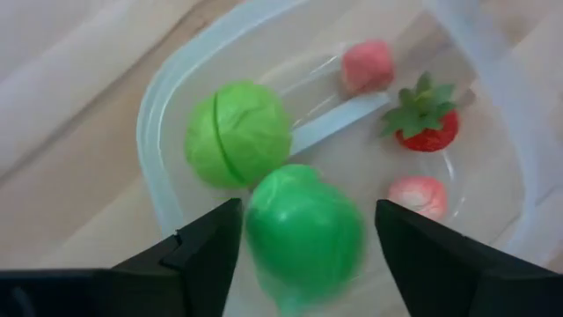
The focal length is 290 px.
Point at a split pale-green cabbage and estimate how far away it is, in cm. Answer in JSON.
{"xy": [237, 133], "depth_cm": 12.1}
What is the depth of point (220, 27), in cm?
16.5
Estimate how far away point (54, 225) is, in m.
0.154
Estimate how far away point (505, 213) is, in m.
0.178
